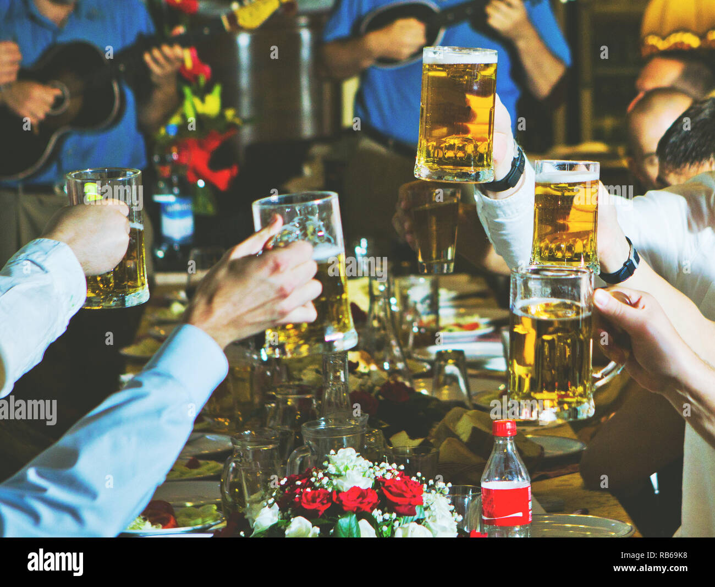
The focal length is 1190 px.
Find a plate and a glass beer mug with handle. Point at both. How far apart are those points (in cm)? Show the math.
Plate: pixel (578, 526), depth ≈ 145.4 cm
Glass beer mug with handle: pixel (331, 272), depth ≈ 131.4 cm
Difference in the image plane ≈ 42.9 cm
Depth difference = 145.4 - 131.4 = 14.0 cm
Distance = sqrt(difference in the image plane^2 + depth difference^2) = sqrt(42.9^2 + 14.0^2) = 45.1 cm
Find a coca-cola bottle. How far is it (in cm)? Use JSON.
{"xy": [506, 487], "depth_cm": 138.0}
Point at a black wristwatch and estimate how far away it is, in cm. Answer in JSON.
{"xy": [510, 175], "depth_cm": 150.5}
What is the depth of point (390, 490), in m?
1.32
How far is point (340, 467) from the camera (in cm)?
134.1
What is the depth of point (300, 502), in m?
1.33
